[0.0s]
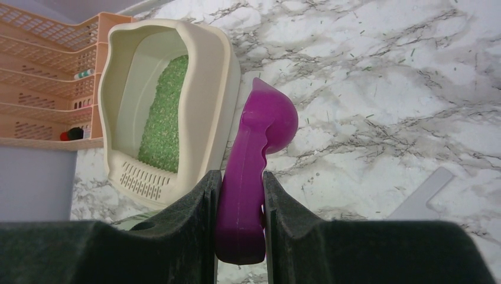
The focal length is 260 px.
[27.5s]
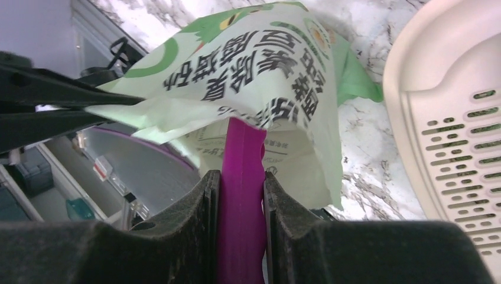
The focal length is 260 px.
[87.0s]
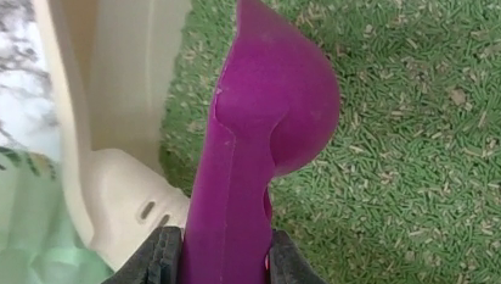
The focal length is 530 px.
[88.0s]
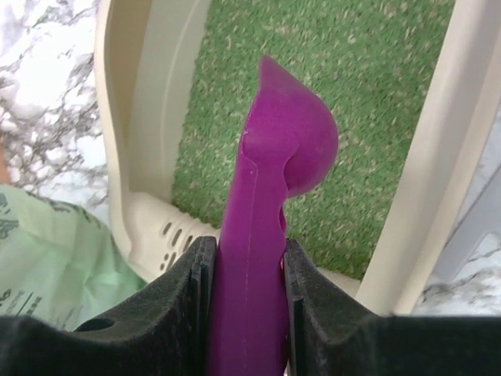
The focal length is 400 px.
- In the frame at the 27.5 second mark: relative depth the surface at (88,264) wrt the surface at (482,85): -13.2 cm.
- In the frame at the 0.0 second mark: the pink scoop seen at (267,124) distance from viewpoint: 19.7 cm.
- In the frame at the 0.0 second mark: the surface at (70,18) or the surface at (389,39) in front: The surface at (389,39).
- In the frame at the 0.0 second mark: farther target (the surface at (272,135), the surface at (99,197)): The surface at (99,197).
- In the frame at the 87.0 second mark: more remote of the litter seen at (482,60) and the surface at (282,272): The litter seen at (482,60).
